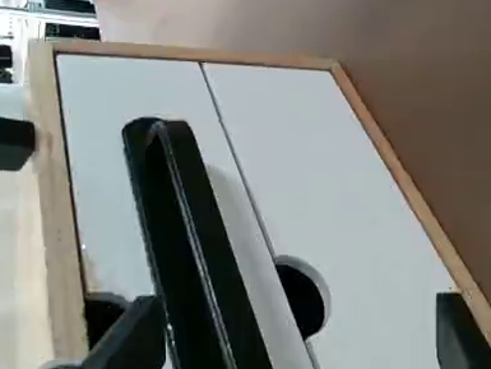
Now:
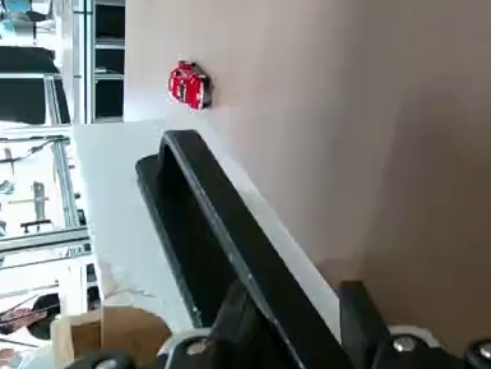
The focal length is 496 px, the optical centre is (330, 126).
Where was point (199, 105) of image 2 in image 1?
out of view
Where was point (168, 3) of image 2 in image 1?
out of view
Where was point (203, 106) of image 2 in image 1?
out of view
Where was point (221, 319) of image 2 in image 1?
on the gripper
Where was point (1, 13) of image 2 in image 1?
out of view
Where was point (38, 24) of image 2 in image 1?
out of view
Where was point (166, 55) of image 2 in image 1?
out of view
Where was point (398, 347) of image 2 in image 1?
on the gripper
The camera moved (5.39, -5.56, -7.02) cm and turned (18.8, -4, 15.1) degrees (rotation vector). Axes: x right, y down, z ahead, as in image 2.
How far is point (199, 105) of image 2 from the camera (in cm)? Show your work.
Same point in image 1: out of view, so can't triangulate
Depth by eye ≈ 68.5 cm
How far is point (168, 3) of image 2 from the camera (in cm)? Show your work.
Same point in image 1: out of view, so can't triangulate
Depth by eye ≈ 84.9 cm
